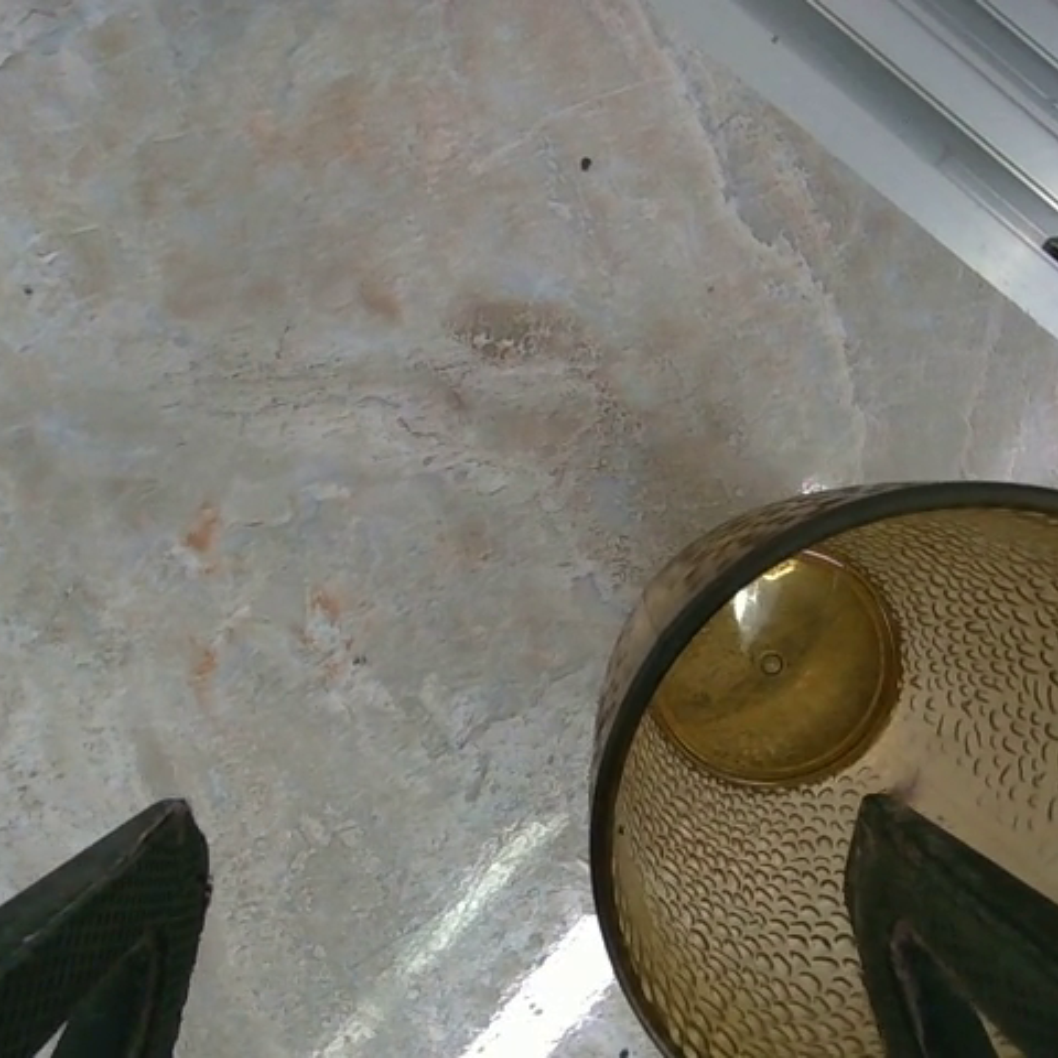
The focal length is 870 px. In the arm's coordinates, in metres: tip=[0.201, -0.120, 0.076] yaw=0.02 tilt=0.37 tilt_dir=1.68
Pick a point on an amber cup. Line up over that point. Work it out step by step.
Amber cup: at (942, 772)
Spot straight below the gripper: (536, 679)
Error right in the picture: about 0.068 m
Error up in the picture: about -0.010 m
Picture right, in the arm's axes = (cos(yaw), sin(yaw)) = (cos(0.02), sin(0.02)) = (1.000, 0.020)
Picture up, in the arm's axes = (-sin(yaw), cos(yaw)) = (-0.020, 1.000)
Move = error right * picture right + error up * picture up = 0.068 * (1.000, 0.020) + (-0.010) * (-0.020, 1.000) = (0.068, -0.009) m
Goal = tip + move = (0.201, -0.120) + (0.068, -0.009) = (0.269, -0.129) m
Length of the move = sqrt(0.068^2 + (-0.009)^2) = 0.069 m
Lined up already (within 0.02 m)? 0.069 >= 0.02, so no
